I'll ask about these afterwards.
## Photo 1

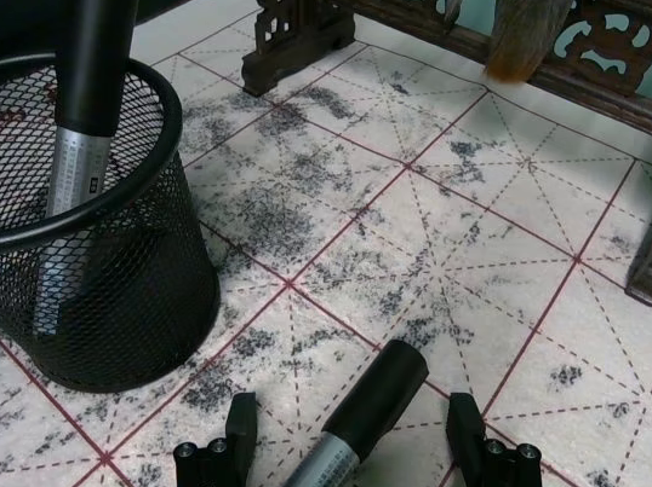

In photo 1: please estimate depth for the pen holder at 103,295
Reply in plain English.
The camera sees the pen holder at 103,295 at a depth of 15.0 centimeters.
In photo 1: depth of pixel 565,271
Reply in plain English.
Pixel 565,271 lies at roughly 23.0 centimeters from the camera.
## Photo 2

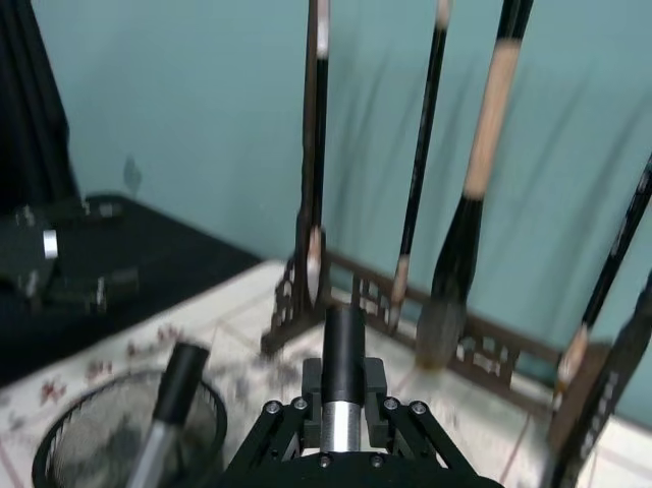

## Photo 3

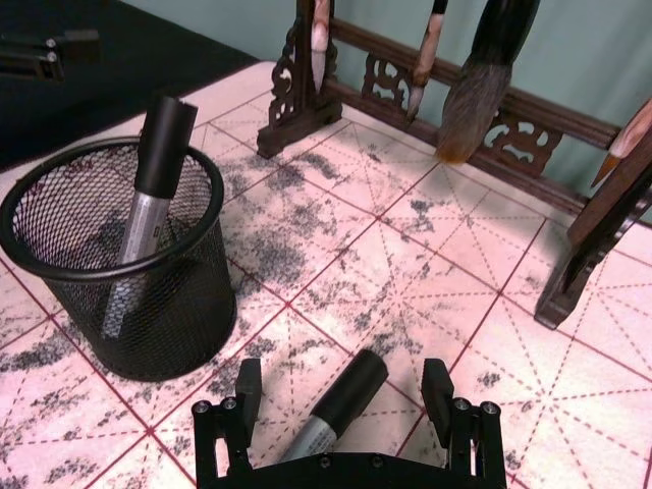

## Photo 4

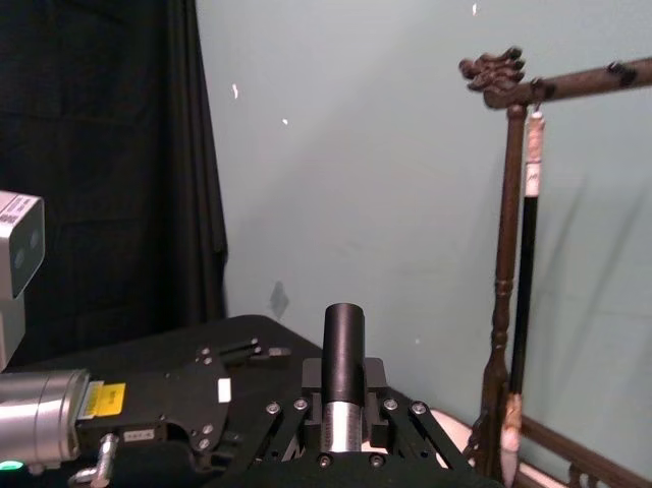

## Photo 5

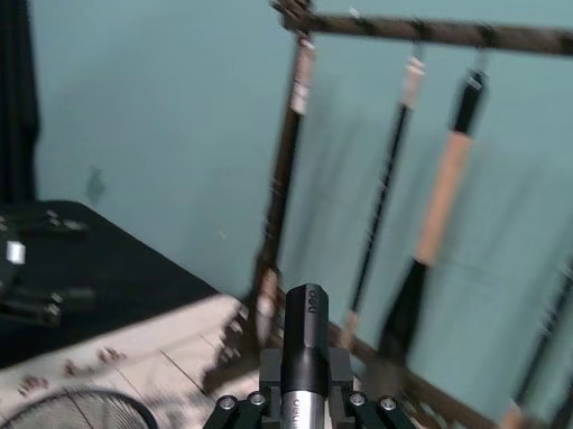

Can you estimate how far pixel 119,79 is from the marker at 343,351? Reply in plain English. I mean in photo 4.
The real-world distance between the marker at 343,351 and pixel 119,79 is approximately 87.5 centimeters.
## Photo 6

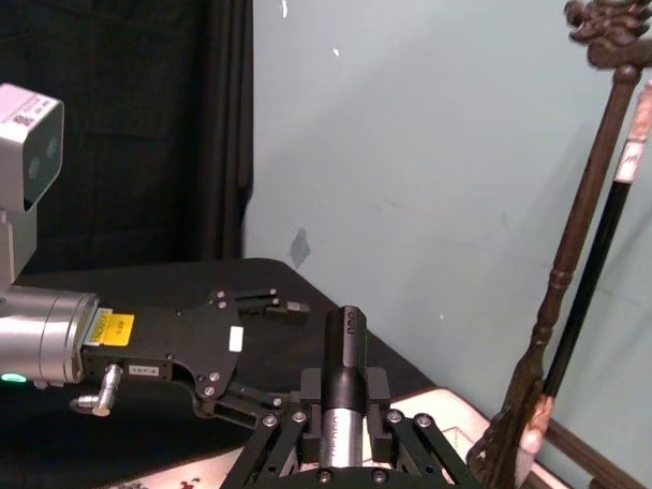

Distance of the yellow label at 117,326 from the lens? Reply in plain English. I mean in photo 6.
The depth of the yellow label at 117,326 is 27.0 centimeters.
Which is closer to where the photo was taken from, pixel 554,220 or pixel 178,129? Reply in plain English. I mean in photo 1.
Between pixel 554,220 and pixel 178,129, the lens is nearest to pixel 178,129.
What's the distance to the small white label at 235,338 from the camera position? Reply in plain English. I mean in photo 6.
Seen from the camera, the small white label at 235,338 lies at a depth of 28.5 centimeters.
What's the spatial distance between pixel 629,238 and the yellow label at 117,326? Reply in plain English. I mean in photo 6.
The segment joining pixel 629,238 and the yellow label at 117,326 has a length of 38.3 centimeters.
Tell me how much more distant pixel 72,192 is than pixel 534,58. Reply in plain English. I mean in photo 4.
Pixel 72,192 is farther from the camera than pixel 534,58 by 42.5 centimeters.
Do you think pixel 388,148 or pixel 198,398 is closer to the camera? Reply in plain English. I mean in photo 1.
Pixel 388,148 and pixel 198,398 differ in depth, and the closer of them is pixel 198,398.
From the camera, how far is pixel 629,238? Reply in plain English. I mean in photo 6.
The depth at pixel 629,238 is 33.1 centimeters.
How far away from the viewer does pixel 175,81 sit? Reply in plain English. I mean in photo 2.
The camera is separated from pixel 175,81 by 58.3 centimeters.
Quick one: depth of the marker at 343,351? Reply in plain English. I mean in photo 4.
The camera is separated from the marker at 343,351 by 16.2 centimeters.
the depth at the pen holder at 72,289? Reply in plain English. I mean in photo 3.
The pen holder at 72,289 sits 15.8 centimeters from the camera.
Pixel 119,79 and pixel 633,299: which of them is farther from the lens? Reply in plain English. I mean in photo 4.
Of pixel 119,79 and pixel 633,299, the one with the larger depth is pixel 119,79.
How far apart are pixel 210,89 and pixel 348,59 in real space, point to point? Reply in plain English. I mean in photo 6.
The actual distance between pixel 210,89 and pixel 348,59 is close to 36.5 centimeters.
